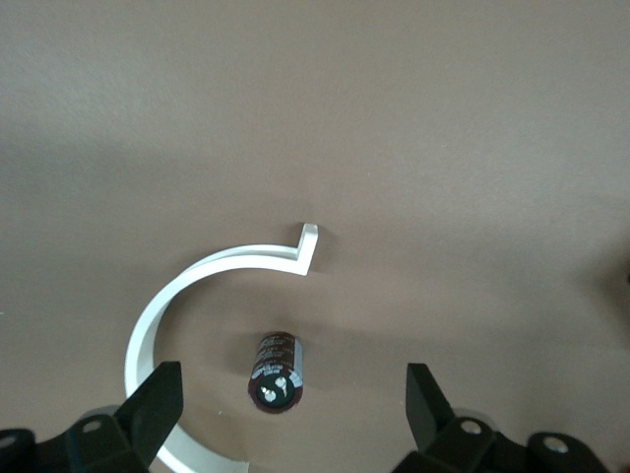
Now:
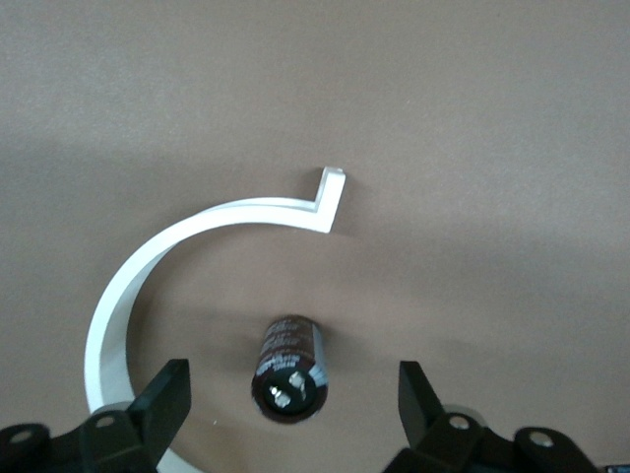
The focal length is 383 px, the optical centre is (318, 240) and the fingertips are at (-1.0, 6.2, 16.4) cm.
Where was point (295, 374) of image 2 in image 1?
[279, 378]
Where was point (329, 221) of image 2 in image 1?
[306, 267]
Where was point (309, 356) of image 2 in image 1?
[290, 365]
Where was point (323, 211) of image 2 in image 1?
[302, 259]
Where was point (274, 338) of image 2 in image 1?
[265, 351]
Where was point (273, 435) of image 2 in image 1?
[264, 422]
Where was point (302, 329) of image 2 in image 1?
[287, 344]
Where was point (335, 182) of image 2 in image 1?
[310, 239]
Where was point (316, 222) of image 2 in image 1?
[296, 267]
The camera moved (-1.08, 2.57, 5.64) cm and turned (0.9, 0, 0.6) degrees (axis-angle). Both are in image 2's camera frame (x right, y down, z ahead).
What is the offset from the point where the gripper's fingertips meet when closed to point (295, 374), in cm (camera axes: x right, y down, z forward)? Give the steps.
In image 1: (279, 378)
Lens distortion: small
With the camera's turn undone = (279, 378) rotated by (-0.9, 0, -0.6) degrees = (280, 385)
Disparity in x = 280 - 295 = -15 px
Pixels from centre = 280 - 318 = -38 px
Depth = (focal length * move right - pixels from centre * move ahead) / disparity = (383 * (-1.08) - (-38) * 5.64) / (-15) = (-413.64 - (-214.32)) / (-15) = -199.32 / (-15) = 13.3 cm
Right of the camera = (x - centre x) * depth / focal length = (295 - 318) * 13.3 / 383 = -0.8 cm
Down from the camera = (y - centre y) * depth / focal length = (374 - 240) * 13.3 / 383 = 4.7 cm
From the fingertips = (right, down, depth) - fingertips = (-0.8, 4.7, 13.3) - (-1.0, 6.2, 16.4) = (0.2, -1.5, -3.1) cm
Between the fingers? no
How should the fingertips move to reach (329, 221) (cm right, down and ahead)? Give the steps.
In image 1: (306, 267)
Lens distortion: small
With the camera's turn undone = (306, 267) rotated by (-0.9, 0, -0.6) degrees = (306, 273)
Disparity in y = 273 - 221 = 52 px
Pixels from centre = 273 - 240 = 33 px
Depth = (focal length * move down - pixels from centre * move ahead) / disparity = (383 * 2.57 - 33 * 5.64) / 52 = (984.31 - 186.12) / 52 = 798.19 / 52 = 15.3 cm
Right of the camera = (x - centre x) * depth / focal length = (329 - 318) * 15.3 / 383 = 0.4 cm
Down from the camera = (y - centre y) * depth / focal length = (221 - 240) * 15.3 / 383 = -0.8 cm
From the fingertips = (right, down, depth) - fingertips = (0.4, -0.8, 15.3) - (-1.0, 6.2, 16.4) = (1.4, -7.0, -1.1) cm
Between the fingers? no
